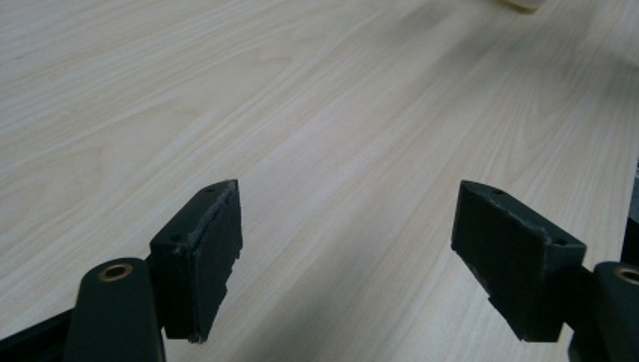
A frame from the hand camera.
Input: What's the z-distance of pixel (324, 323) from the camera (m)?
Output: About 0.140m.
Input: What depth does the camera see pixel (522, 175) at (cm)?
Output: Around 20.5cm.
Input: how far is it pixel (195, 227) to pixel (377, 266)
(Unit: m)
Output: approx 0.109m
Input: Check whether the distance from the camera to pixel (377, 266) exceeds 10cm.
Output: Yes.
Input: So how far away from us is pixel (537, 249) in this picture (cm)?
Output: The camera is 6.8cm from pixel (537, 249).
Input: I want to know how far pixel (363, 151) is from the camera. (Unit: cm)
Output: Approximately 19.6cm.
